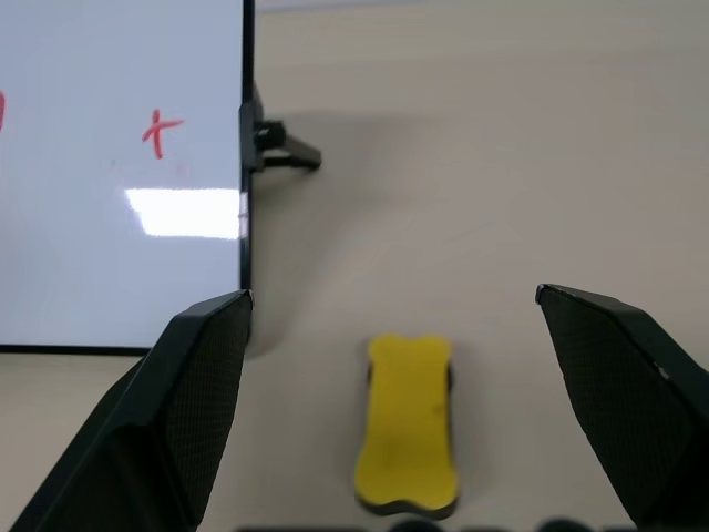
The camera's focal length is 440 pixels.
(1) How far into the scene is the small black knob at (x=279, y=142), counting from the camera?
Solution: 0.222 meters
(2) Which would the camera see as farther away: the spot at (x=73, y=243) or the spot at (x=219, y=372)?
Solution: The spot at (x=73, y=243)
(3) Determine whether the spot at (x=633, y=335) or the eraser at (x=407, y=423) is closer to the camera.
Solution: The spot at (x=633, y=335)
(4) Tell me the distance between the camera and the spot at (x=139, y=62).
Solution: 0.221 meters
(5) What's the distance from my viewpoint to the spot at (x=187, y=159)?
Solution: 0.219 meters
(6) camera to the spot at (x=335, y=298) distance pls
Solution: 0.254 meters
